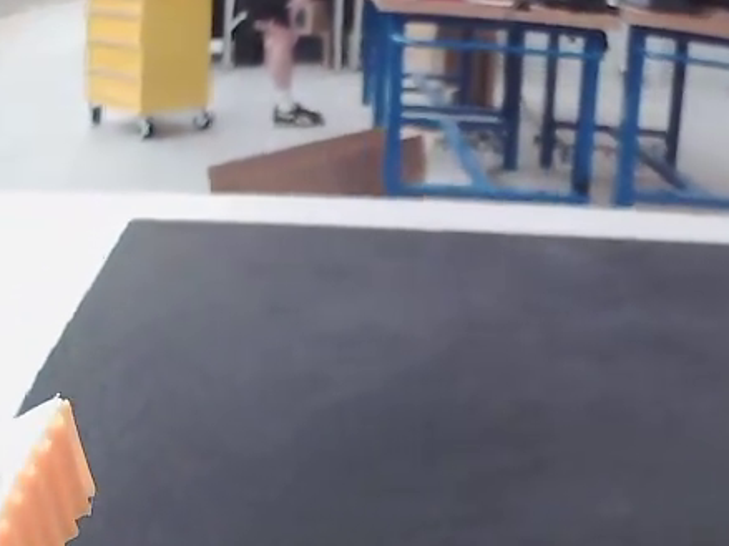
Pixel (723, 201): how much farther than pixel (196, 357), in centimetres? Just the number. 307.7
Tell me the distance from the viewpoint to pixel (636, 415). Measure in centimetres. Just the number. 61.8
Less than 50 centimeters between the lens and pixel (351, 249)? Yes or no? No.
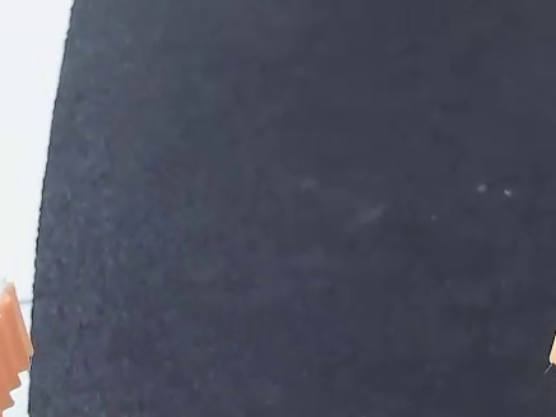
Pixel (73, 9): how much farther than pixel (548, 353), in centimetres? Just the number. 20.8
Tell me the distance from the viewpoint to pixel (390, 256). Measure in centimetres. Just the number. 40.5
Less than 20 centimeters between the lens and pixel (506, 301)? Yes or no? No.
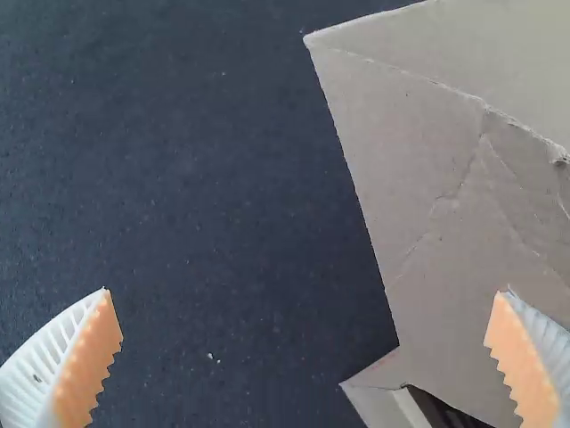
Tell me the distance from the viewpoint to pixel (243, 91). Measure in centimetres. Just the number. 30.8
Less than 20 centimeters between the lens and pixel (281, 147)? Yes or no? No.
